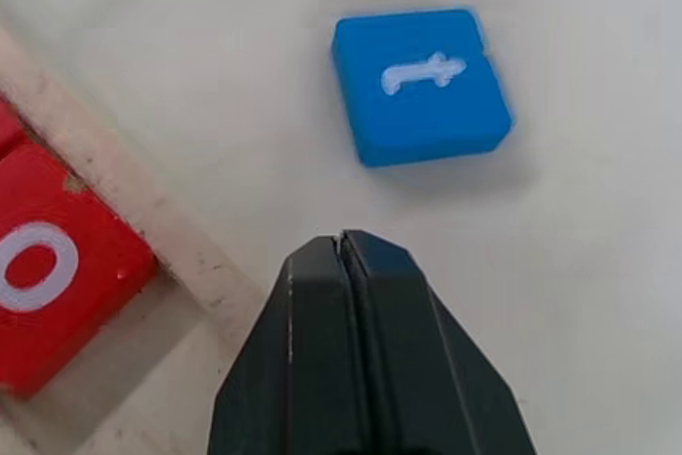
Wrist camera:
The real-world width of the blue block @ <417, 77> is close to 34 mm.
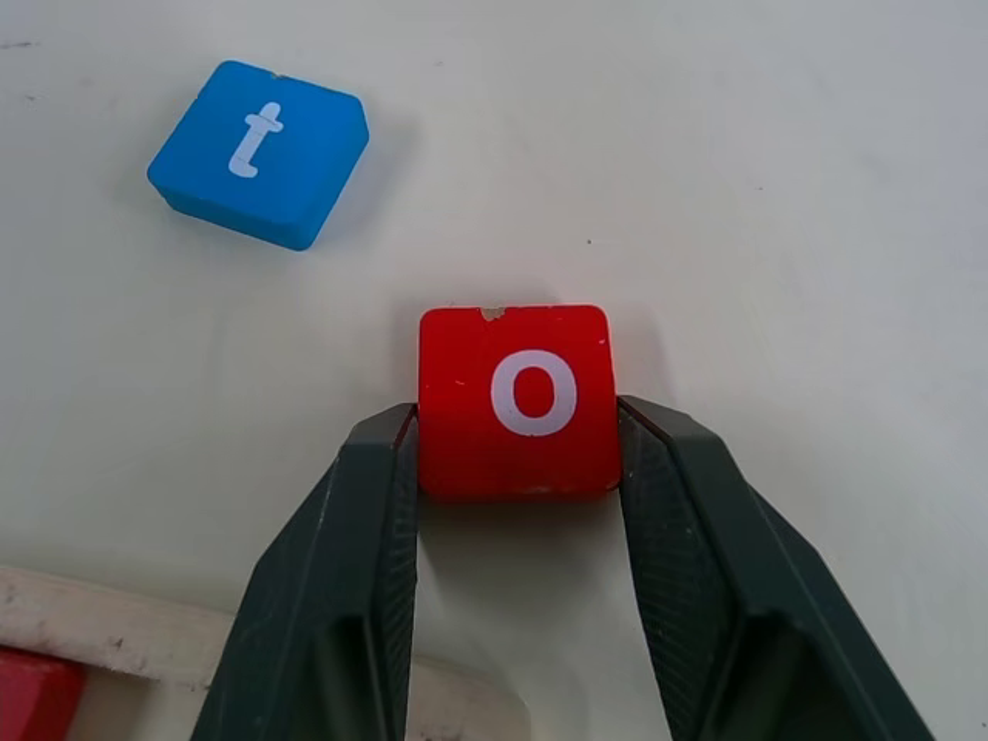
The real-world width of the red block @ <516, 382> is close to 31 mm.
